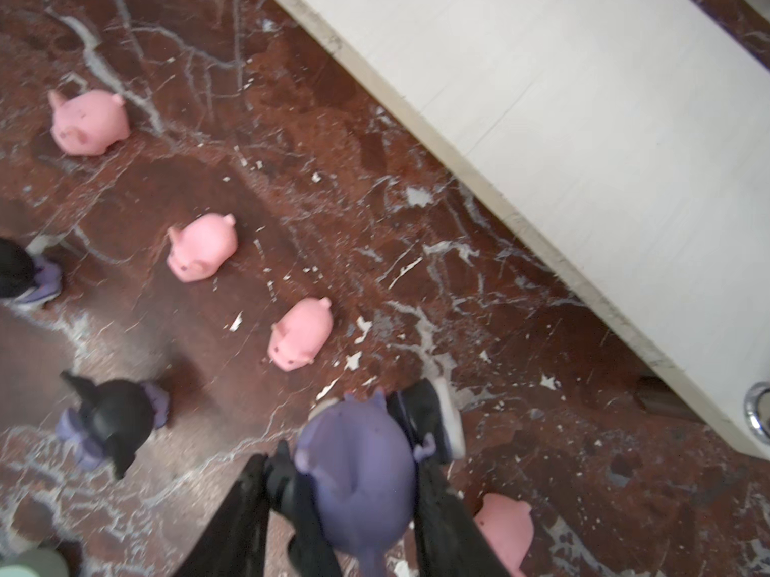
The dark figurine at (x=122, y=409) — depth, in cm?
about 17.3 centimeters
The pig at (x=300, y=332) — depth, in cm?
about 21.1 centimeters
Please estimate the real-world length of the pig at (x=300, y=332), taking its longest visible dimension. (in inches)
about 1.8 inches
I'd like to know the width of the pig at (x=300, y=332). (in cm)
about 3.0 centimeters
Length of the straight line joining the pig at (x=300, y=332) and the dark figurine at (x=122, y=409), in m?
about 0.099 meters
